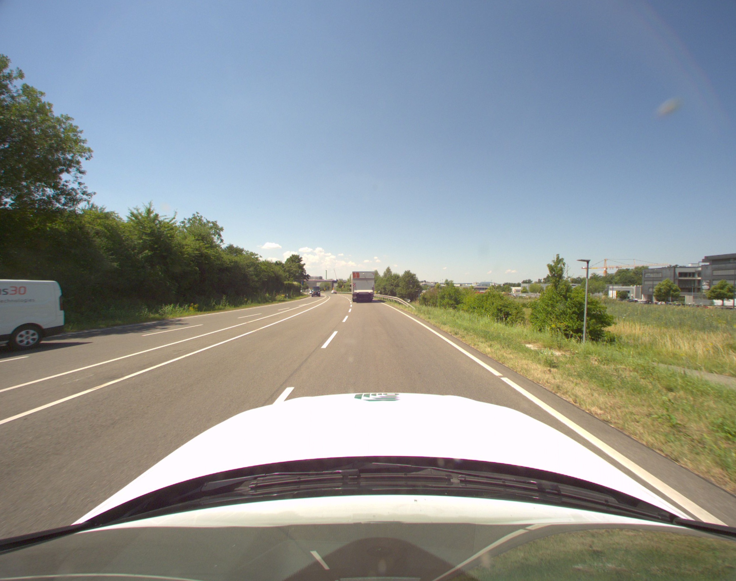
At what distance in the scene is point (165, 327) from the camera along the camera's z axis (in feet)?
41.0

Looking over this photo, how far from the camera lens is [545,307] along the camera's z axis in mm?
19676

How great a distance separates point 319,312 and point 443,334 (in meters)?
11.6

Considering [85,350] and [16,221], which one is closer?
[85,350]

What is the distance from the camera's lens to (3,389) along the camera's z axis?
4.40 metres

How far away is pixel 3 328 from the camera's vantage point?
7162mm

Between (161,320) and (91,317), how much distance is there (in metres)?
6.80

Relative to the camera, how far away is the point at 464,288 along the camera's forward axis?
40316 mm

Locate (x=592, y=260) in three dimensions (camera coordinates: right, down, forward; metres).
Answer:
(12.50, -1.59, 15.69)

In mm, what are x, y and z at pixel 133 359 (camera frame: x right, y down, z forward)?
(-5635, 1630, 6481)

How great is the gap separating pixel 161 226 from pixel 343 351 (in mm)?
22794

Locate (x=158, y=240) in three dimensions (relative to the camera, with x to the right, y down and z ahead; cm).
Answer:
(-1643, -366, 2109)

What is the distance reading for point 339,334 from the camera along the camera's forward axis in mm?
9571

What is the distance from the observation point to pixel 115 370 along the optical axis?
5472mm

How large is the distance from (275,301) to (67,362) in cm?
3209

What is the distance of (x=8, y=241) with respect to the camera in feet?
43.6

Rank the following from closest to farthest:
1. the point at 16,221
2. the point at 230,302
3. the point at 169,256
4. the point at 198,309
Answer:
the point at 16,221, the point at 169,256, the point at 198,309, the point at 230,302

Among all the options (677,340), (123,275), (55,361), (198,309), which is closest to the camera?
(55,361)

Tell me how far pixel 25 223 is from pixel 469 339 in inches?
828

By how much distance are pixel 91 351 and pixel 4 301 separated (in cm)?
248

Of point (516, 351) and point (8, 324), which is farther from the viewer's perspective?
point (8, 324)

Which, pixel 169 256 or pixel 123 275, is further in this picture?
pixel 169 256

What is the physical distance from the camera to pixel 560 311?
1849 centimetres
